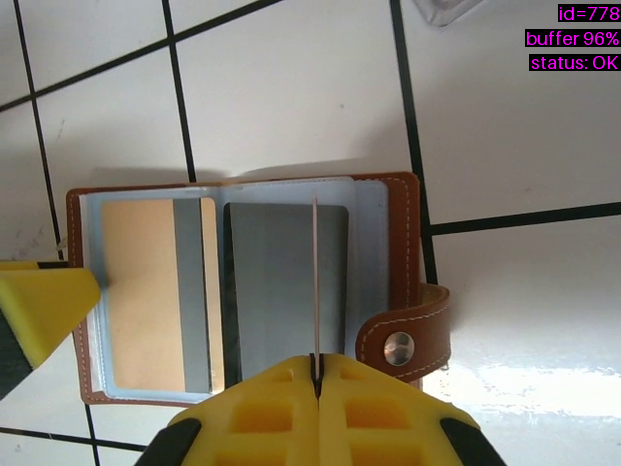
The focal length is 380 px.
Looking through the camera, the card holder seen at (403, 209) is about 136 mm away.
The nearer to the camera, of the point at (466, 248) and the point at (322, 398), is the point at (322, 398).
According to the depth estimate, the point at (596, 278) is 121 mm from the camera.
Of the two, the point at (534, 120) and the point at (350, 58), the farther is the point at (350, 58).
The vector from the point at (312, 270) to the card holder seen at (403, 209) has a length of 41 mm.
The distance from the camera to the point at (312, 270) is 147 mm.
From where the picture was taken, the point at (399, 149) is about 141 mm away.
